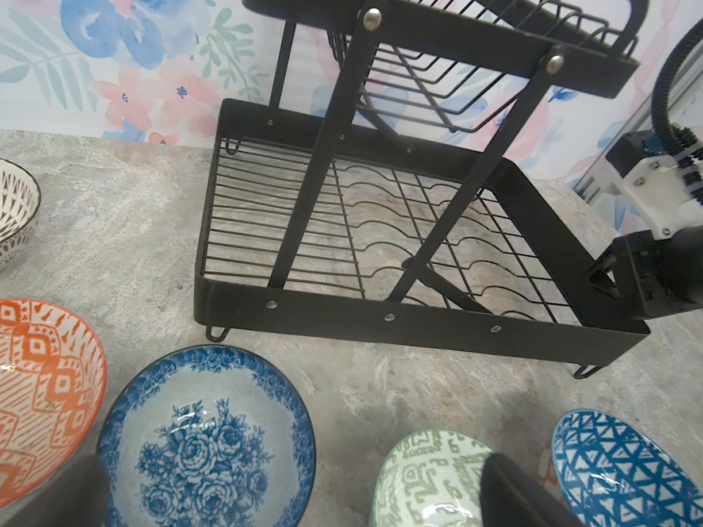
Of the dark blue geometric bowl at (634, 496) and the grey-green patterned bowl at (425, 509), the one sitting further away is the dark blue geometric bowl.
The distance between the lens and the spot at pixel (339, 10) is 0.162 meters.
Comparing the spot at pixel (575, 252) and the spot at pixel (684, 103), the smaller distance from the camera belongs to the spot at pixel (575, 252).
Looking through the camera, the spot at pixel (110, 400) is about 0.251 meters away.
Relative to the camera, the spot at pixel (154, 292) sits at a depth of 0.318 meters.
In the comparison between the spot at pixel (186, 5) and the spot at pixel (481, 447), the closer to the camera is the spot at pixel (481, 447).
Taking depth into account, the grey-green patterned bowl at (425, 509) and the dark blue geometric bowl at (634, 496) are 0.173 meters apart.
